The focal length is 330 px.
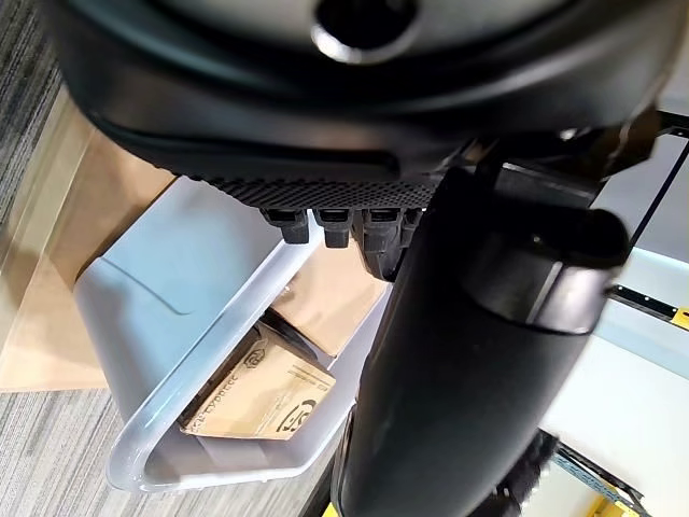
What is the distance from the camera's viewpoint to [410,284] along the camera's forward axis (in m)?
0.060

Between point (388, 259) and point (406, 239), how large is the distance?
0.076ft

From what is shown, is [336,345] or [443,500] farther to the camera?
[336,345]

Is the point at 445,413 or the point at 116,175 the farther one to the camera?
the point at 116,175

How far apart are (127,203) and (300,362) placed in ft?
1.111

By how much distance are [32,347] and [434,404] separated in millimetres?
602

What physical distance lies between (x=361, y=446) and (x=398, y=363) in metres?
0.026

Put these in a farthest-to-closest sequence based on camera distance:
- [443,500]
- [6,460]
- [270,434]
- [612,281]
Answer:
1. [6,460]
2. [270,434]
3. [443,500]
4. [612,281]

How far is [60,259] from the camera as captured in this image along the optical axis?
43.6cm

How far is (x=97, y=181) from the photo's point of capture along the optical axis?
1.433 feet

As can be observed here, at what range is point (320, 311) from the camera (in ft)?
1.826

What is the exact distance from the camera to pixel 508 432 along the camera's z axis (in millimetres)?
60

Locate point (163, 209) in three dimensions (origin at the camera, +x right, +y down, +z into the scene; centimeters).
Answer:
(-27.3, -9.0, 45.6)

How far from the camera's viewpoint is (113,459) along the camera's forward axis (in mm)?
264

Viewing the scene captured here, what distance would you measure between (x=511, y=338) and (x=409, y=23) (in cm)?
4.6

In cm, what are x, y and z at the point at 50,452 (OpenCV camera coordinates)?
(-64.6, 37.3, 67.6)

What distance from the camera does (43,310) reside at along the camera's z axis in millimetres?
438

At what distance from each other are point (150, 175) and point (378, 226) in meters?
0.480

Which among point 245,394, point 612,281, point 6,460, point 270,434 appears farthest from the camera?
point 6,460

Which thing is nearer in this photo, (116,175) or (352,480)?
(352,480)

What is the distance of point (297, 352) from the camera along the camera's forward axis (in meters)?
0.485

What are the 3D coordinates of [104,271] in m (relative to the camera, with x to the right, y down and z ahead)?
(-0.331, -0.003, 0.427)

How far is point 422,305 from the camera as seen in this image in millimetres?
57
